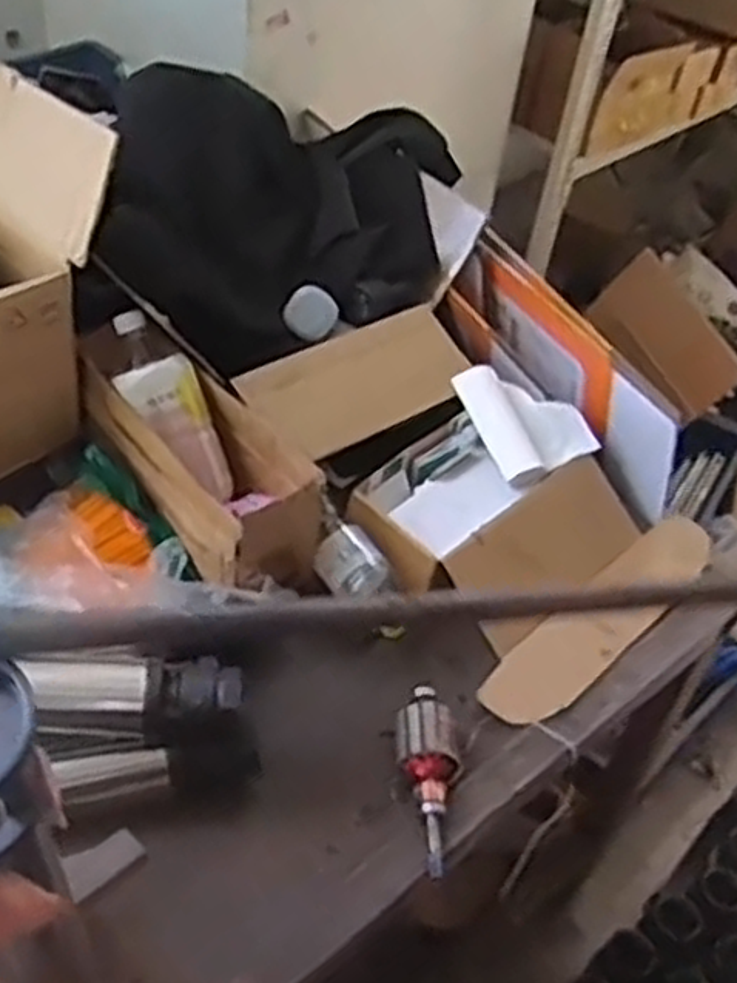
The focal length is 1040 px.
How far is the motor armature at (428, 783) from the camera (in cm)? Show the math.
Opposite edges: (412, 690), (445, 872)
Physical size ≈ 16.1 cm
Size in pixels = √((445 − 412)² + (872 − 690)²) = 185 px
Depth = focal length × physical size ÷ size in pixels = 1040 × 16.1 ÷ 185 = 90.5 cm
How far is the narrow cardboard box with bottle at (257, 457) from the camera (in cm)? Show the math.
Opposite edges: (108, 324), (308, 587)
Physical size ≈ 32.5 cm
Size in pixels = √((308 − 108)² + (587 − 324)²) = 330 px
Depth = focal length × physical size ÷ size in pixels = 1040 × 32.5 ÷ 330 = 102.4 cm
